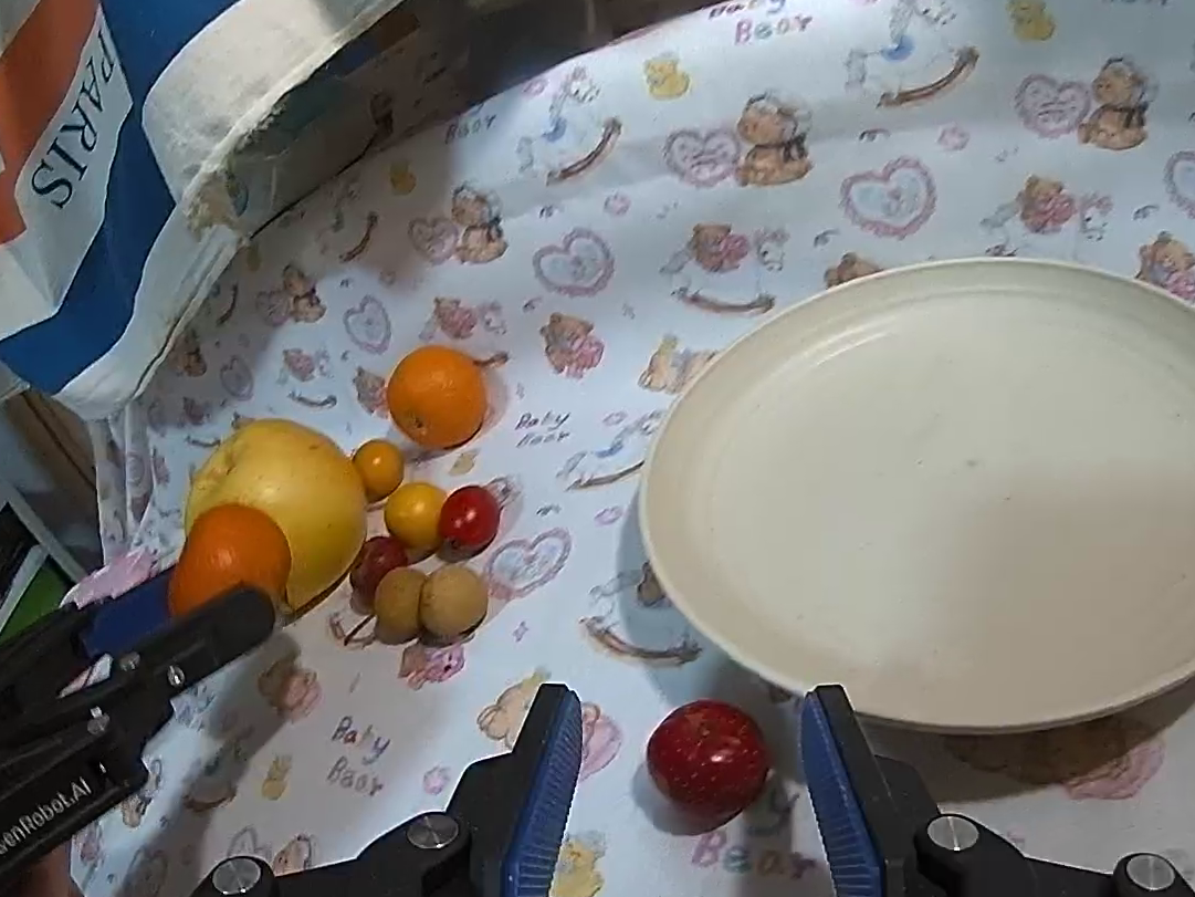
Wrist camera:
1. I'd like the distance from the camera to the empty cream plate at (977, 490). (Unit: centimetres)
about 18.2 centimetres
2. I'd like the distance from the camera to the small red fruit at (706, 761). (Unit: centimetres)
about 13.9 centimetres
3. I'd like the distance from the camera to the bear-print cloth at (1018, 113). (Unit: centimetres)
about 18.8 centimetres
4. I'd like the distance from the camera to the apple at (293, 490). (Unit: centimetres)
about 23.7 centimetres
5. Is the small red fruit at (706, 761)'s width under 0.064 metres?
yes
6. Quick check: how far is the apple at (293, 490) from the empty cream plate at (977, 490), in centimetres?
about 24.6 centimetres
